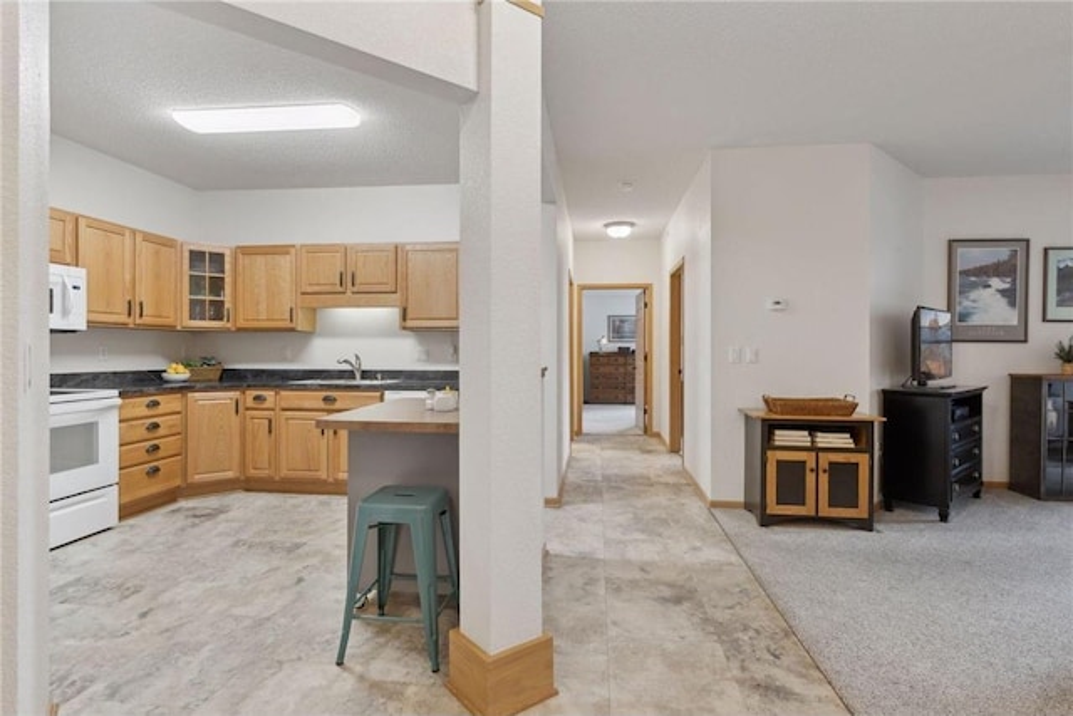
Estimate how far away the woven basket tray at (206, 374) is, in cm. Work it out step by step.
Edges: (189, 374), (223, 372)
Actual size: about 29.2 cm
Size in pixels = sqrt((223 - 189)^2 + (374 - 372)^2) = 34 px
Focal length: about 560 px
Depth = focal length * actual size / size in pixels = 560 * 29.2 / 34 = 480.9 cm
